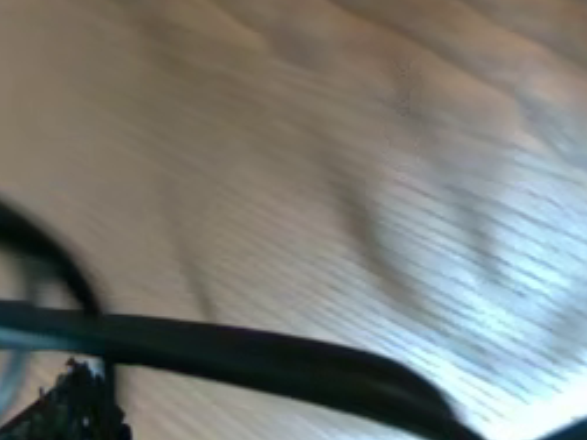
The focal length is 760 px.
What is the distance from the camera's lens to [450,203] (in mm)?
202

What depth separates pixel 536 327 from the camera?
0.196 m

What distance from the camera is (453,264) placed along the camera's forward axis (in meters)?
0.206

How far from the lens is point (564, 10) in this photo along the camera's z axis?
0.566ft

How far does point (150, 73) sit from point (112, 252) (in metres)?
0.071

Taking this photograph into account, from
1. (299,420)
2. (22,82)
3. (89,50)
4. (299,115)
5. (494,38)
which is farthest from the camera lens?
(22,82)

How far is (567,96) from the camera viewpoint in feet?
0.581

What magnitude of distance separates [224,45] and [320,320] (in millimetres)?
91

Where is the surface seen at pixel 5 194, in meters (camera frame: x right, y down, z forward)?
(-0.117, -0.011, 0.321)

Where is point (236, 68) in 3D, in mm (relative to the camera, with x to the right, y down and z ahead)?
(-17, -47, 235)

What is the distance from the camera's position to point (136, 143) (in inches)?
10.61

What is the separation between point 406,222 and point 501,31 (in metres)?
0.059

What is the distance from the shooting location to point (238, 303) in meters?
0.257

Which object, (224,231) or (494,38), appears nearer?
(494,38)

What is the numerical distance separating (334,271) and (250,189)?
0.125ft

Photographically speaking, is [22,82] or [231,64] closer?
[231,64]

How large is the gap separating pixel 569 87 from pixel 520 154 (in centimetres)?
2.1

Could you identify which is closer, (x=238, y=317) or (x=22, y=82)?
(x=238, y=317)

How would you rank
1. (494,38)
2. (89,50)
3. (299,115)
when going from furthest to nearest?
(89,50)
(299,115)
(494,38)

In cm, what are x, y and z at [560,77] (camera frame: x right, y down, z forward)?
(6.5, -3.4, 17.7)

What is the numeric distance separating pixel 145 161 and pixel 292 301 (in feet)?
0.240

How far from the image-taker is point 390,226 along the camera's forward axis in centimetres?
21.5

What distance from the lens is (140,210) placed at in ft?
0.902
